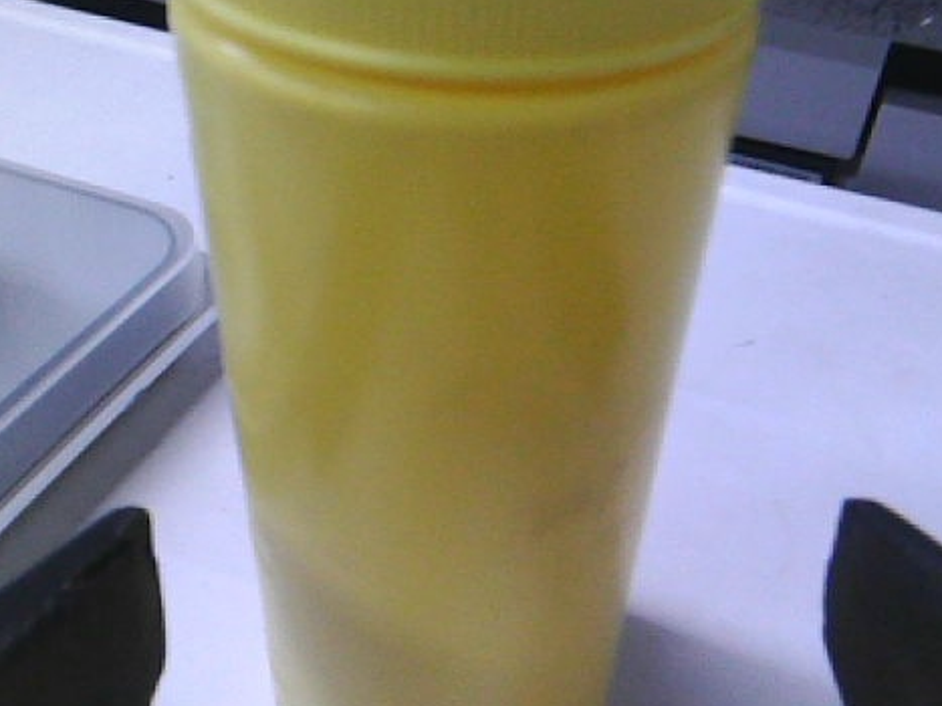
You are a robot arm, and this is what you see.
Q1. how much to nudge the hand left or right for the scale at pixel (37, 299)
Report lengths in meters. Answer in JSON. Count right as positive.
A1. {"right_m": -0.11}

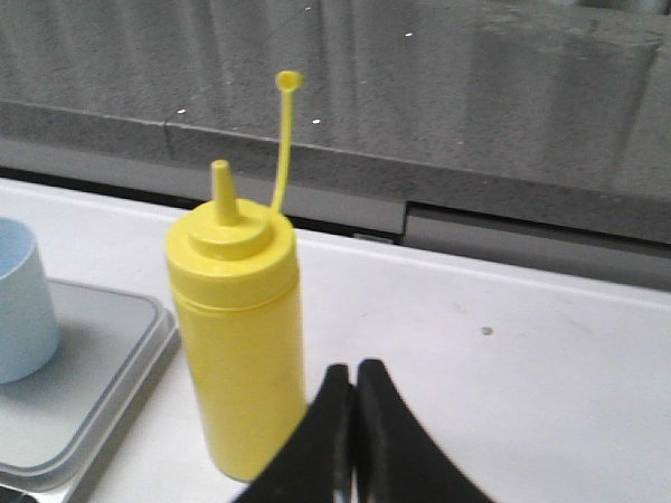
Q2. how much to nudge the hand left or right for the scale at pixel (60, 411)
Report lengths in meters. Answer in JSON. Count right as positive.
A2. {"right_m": -0.18}

